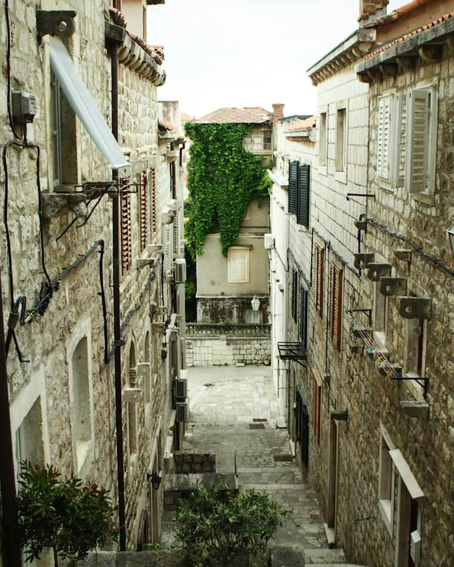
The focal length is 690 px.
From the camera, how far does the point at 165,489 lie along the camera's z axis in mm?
15460

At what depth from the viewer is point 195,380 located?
102 ft

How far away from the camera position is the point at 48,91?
6045 mm

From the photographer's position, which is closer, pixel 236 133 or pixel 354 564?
pixel 354 564

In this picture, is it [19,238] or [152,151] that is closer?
[19,238]

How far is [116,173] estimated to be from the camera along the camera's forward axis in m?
6.48

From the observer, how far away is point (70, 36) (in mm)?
6762

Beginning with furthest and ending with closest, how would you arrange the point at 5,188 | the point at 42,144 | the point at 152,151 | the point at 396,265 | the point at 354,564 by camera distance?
1. the point at 152,151
2. the point at 354,564
3. the point at 396,265
4. the point at 42,144
5. the point at 5,188

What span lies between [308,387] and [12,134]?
13.9m

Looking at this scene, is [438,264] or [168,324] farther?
[168,324]

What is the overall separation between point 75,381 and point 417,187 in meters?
4.21

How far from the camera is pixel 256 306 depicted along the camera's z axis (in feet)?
116

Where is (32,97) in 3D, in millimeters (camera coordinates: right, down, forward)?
(-1414, -1353, 5001)

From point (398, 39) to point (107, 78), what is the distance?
4476 mm

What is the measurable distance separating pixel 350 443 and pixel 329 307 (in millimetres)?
3234

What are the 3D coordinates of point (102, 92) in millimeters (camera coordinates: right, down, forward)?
(-1555, -2394, 8615)

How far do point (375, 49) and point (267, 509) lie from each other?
24.4ft

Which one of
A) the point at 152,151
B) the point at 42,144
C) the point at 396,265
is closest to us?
the point at 42,144

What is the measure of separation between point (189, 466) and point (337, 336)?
730 centimetres

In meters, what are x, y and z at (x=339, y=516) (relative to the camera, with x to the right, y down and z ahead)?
(2.12, 4.39, 13.03)

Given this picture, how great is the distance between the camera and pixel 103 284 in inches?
330

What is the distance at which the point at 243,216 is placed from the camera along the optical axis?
34892 millimetres

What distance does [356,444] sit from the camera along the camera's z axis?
11.4m
